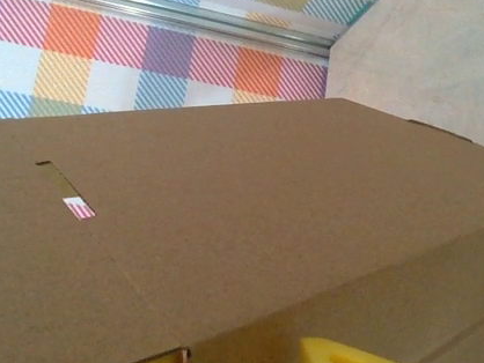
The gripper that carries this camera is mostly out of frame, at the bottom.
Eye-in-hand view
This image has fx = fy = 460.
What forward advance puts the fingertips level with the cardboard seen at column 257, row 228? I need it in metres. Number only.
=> 0.033
